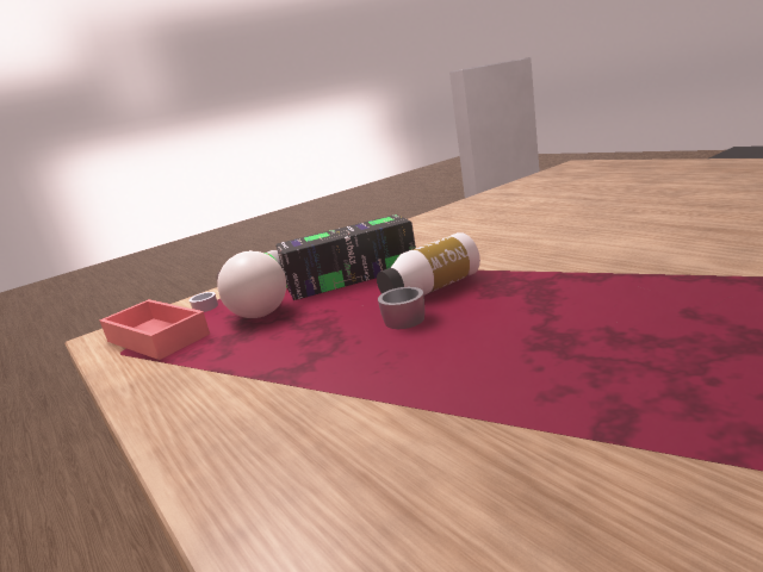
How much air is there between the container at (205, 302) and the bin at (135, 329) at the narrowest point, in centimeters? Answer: 3cm
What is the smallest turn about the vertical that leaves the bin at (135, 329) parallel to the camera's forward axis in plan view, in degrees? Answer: 47 deg
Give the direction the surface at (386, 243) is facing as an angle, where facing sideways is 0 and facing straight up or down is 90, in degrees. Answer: 0 deg
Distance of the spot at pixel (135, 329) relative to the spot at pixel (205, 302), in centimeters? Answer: 10cm
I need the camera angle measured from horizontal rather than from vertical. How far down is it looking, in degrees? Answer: 20 deg
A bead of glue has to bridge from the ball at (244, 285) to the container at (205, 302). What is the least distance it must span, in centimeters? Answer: 5cm
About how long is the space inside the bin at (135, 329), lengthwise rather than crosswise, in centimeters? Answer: 11cm
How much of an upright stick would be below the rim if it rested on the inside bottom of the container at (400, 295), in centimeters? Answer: 2cm
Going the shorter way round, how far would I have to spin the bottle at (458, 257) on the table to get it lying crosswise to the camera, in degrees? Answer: 34 deg
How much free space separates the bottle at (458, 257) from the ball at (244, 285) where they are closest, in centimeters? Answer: 10cm
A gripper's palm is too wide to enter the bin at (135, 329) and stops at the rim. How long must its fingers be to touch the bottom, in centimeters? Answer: 2cm
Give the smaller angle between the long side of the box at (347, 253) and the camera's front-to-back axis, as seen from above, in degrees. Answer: 75 deg
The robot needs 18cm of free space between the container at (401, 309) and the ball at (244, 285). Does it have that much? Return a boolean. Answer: False
